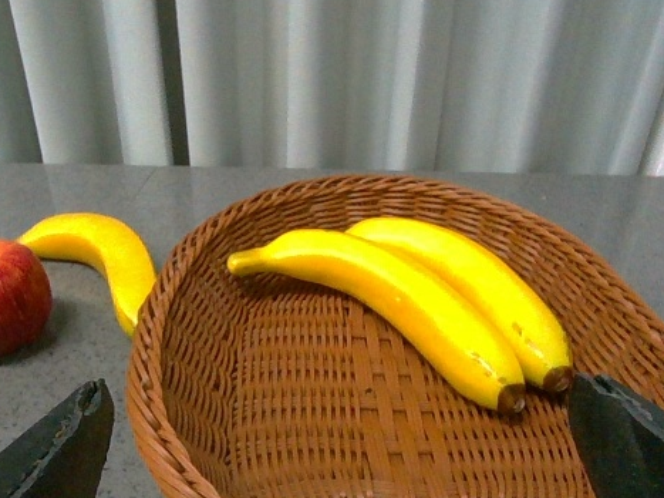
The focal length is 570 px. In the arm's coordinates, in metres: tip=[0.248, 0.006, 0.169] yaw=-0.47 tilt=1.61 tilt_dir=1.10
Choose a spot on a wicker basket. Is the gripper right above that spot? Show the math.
Wicker basket: pixel (292, 485)
Going straight down, the gripper lands: below the image
Error right in the image: about -0.006 m
Error up in the image: about 0.102 m
Image right, in the arm's axes = (cos(yaw), sin(yaw)) = (cos(-0.47), sin(-0.47)) = (0.892, -0.453)
Image up, in the arm's axes = (-sin(yaw), cos(yaw)) = (0.453, 0.892)
Move = error right * image right + error up * image up = -0.006 * (0.892, -0.453) + 0.102 * (0.453, 0.892) = (0.041, 0.094) m
Target = tip + move = (0.248, 0.006) + (0.041, 0.094) = (0.289, 0.100) m
Distance to move = sqrt(0.041^2 + 0.094^2) = 0.103 m
Lined up (within 0.02 m)? 0.103 >= 0.02, so no
